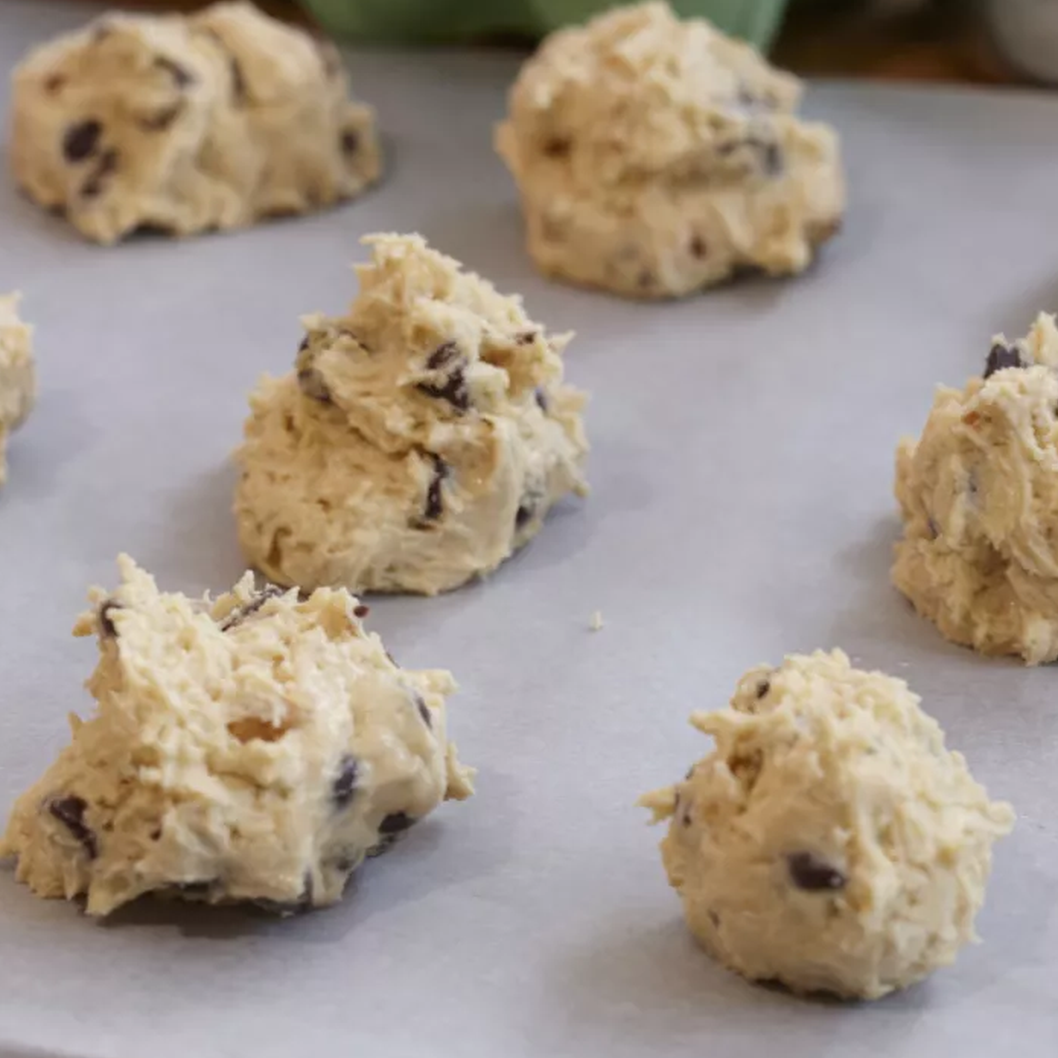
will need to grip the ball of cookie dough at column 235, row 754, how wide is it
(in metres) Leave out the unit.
0.058
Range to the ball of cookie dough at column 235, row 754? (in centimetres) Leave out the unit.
48.6
